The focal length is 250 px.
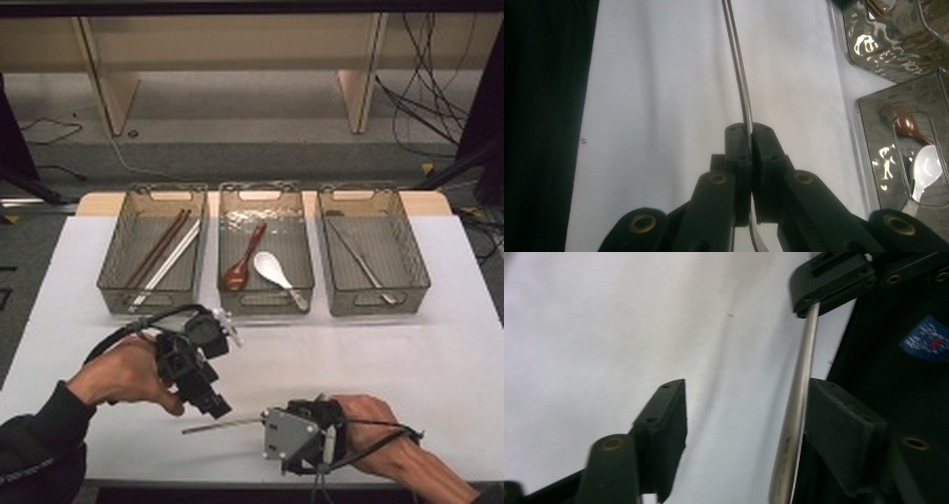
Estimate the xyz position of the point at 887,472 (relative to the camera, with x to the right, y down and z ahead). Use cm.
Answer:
(4.4, 2.6, 6.8)

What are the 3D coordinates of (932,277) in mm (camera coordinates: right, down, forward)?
(105, -51, 126)

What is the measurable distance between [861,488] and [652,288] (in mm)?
173

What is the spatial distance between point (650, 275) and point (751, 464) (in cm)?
16.3

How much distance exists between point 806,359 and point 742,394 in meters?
0.074

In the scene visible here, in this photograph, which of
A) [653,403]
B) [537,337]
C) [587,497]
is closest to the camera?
[587,497]

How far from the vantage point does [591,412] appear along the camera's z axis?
0.174 metres

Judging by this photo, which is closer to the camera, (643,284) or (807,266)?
(807,266)

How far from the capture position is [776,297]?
0.199m

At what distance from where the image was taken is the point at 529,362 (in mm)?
166

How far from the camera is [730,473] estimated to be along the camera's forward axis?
19.4cm

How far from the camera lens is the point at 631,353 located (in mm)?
178

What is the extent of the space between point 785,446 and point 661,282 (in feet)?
0.465

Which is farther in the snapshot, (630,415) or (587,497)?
(630,415)

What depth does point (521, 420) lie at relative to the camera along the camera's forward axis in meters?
0.165

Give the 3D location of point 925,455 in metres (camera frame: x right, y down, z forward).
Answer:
(0.050, 0.020, 0.062)

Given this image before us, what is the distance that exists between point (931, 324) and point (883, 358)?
0.049 meters

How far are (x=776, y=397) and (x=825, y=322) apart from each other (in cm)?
7.6

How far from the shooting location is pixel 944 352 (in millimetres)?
218

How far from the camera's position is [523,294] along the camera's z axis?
0.539 feet

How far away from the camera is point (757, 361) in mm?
197

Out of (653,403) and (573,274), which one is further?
(573,274)

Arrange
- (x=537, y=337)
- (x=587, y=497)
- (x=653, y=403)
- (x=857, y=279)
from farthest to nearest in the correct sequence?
1. (x=537, y=337)
2. (x=857, y=279)
3. (x=653, y=403)
4. (x=587, y=497)
